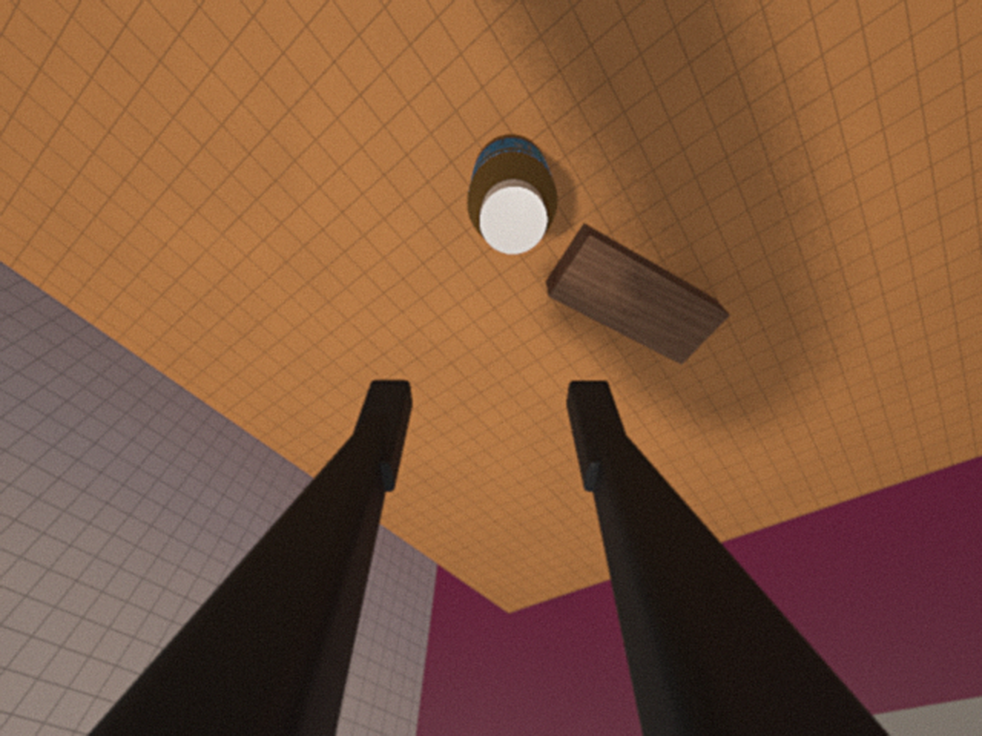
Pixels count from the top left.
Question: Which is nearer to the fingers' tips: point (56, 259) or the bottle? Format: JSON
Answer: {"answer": "bottle"}

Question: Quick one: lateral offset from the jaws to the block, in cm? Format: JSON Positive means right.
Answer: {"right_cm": 9.6}

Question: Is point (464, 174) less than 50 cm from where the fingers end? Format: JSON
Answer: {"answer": true}

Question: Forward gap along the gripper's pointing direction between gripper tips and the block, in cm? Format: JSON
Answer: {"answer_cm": 17.9}

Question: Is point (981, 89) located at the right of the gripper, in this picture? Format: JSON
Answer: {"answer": true}

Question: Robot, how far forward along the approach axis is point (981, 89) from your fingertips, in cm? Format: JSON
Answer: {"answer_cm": 20.1}

